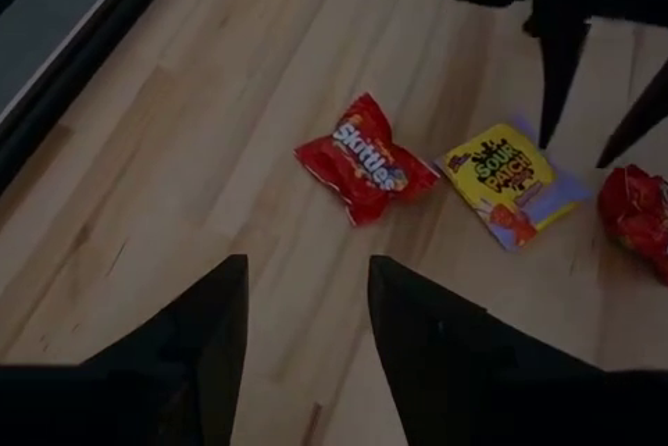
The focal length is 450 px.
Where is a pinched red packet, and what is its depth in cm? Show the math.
Pixel: (370, 170)
Opposite edges: (336, 129), (395, 200)
Size in the image = √((395 − 336)² + (200 − 129)²) = 92 px
Real size ≈ 6.2 cm
Distance = focal length × real size ÷ size in the image = 450 × 6.2 ÷ 92 = 30.3 cm
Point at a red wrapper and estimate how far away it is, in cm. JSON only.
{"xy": [640, 209], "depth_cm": 29.1}
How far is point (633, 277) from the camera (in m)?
0.293
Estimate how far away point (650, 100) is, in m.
0.230
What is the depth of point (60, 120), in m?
0.324
